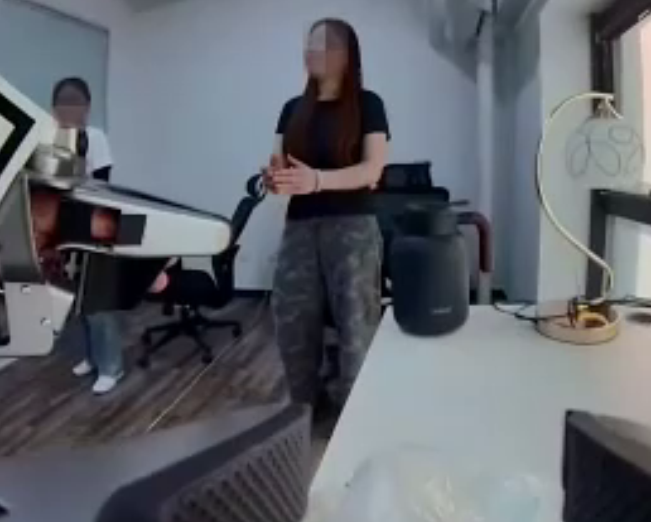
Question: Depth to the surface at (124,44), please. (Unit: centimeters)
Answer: 317.5 cm

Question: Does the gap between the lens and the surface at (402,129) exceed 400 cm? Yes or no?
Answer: No

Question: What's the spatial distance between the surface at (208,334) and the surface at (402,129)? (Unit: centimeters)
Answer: 200.4 cm

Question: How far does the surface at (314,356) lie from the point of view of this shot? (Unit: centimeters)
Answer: 156.6 cm

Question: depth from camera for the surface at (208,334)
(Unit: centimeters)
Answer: 271.8 cm

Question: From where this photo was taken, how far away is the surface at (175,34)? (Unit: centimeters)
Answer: 304.4 cm

